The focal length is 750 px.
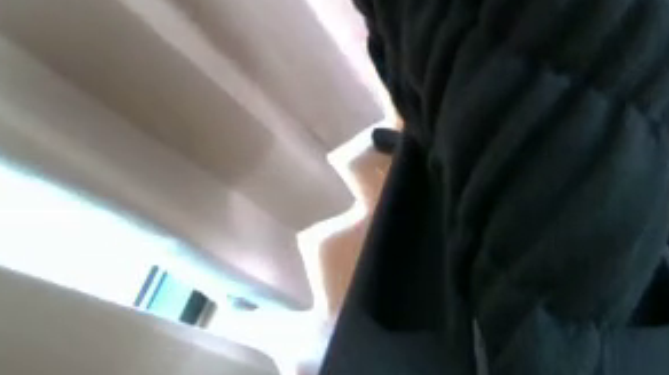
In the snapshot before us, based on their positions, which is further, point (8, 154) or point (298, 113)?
point (298, 113)

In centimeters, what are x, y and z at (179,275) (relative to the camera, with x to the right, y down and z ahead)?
(-21.1, 12.2, 110.0)

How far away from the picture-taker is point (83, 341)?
3.138 feet

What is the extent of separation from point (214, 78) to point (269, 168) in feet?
0.769

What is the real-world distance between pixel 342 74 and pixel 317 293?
1.323 feet

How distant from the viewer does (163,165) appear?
0.968 m

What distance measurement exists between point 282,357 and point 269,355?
26 millimetres

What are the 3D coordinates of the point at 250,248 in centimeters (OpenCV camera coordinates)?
(-12.2, 9.1, 117.3)

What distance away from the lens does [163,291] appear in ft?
3.570

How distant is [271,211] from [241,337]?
0.244m

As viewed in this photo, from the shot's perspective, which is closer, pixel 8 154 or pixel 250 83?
pixel 8 154

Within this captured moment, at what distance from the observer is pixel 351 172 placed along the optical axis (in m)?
1.385

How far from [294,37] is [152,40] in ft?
0.885

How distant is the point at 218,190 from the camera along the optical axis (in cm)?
110.2

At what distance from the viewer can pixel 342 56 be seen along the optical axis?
1.167 m

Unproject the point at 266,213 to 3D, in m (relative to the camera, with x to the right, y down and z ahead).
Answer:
(-0.104, 0.041, 1.248)

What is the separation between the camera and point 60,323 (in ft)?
2.990

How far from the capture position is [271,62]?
3.608ft

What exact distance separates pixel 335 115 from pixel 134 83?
466 mm

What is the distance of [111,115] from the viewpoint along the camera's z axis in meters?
0.890
